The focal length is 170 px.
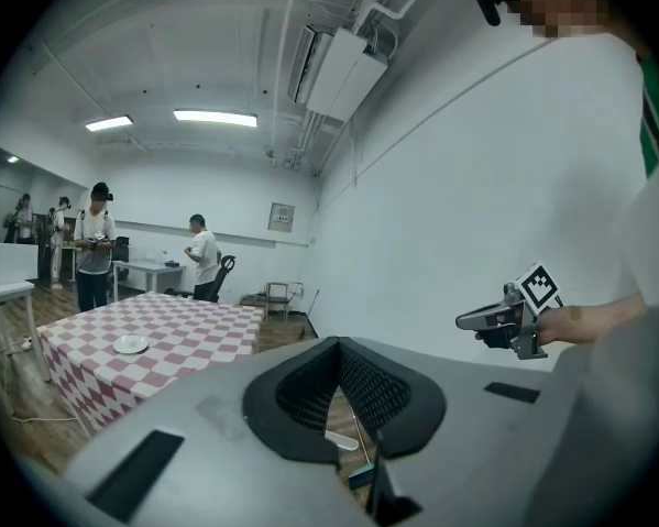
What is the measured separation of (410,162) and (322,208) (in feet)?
6.922

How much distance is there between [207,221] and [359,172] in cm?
279.9

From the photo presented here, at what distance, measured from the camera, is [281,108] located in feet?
5.687

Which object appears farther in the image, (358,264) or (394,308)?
(358,264)

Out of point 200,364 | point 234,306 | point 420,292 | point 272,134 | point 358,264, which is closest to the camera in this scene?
point 200,364

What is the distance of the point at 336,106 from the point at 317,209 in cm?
202.5

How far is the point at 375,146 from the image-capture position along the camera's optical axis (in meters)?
1.346

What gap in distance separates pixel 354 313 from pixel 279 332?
1.509 metres

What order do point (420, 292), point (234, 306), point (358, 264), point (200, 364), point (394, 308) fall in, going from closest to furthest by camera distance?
point (200, 364)
point (420, 292)
point (394, 308)
point (234, 306)
point (358, 264)

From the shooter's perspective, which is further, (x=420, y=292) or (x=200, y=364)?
(x=420, y=292)

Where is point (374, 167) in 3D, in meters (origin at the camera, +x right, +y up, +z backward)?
(0.408, 0.873, -1.351)

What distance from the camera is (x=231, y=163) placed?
271.3 cm

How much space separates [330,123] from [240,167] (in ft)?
6.423

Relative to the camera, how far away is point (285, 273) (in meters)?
3.222

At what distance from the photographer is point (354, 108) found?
1.358m

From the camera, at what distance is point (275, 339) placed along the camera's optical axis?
2168 millimetres

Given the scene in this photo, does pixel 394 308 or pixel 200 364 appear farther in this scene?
pixel 394 308

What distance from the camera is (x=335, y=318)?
182.1cm

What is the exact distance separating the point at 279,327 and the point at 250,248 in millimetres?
1564

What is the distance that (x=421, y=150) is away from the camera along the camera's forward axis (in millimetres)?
821

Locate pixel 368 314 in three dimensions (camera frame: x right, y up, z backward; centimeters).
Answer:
(29.5, -39.3, -123.9)

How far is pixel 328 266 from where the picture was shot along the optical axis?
7.368ft

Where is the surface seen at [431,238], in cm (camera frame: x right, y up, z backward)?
(52.3, 12.7, -76.2)
